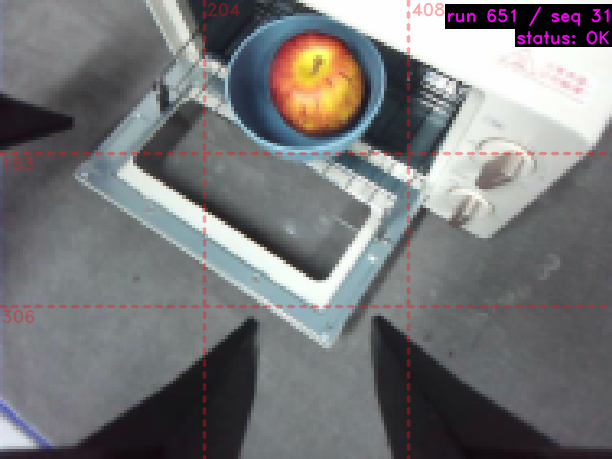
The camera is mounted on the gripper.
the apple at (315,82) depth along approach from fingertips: 8.4in
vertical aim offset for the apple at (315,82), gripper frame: 2.3in up
